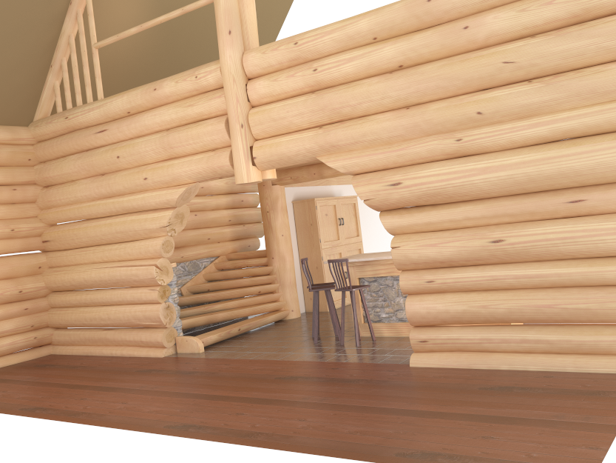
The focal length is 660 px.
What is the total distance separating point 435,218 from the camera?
8022 millimetres

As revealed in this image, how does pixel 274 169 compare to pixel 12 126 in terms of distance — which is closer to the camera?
pixel 274 169

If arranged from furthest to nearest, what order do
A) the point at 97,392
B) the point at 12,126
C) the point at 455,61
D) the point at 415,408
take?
the point at 12,126 > the point at 97,392 > the point at 455,61 > the point at 415,408

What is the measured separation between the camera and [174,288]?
36.5ft

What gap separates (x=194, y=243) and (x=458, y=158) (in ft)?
22.6

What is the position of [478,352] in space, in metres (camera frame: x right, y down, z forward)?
(2.01, 1.42, 7.82)

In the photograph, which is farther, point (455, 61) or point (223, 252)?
point (223, 252)

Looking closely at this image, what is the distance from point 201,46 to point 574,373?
10.8 m

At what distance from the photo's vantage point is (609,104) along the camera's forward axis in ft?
22.5

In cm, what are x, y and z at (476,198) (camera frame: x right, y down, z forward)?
(198, -38, 779)

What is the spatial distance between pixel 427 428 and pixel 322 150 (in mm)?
4174

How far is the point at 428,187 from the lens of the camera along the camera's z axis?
7.88 meters

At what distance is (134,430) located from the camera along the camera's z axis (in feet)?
22.2

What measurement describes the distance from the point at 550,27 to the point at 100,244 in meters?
8.17

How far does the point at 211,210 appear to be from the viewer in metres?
13.9

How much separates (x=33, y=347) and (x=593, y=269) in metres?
9.94

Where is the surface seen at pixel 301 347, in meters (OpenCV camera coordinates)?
(-0.11, 1.80, 10.21)

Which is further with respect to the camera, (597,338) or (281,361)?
(281,361)

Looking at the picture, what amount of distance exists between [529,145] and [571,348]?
88.9 inches

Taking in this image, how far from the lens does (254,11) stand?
32.3 ft

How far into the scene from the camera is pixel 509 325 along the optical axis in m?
7.66

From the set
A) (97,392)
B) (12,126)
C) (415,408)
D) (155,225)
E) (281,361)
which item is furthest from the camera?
(12,126)

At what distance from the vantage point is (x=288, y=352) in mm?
9976
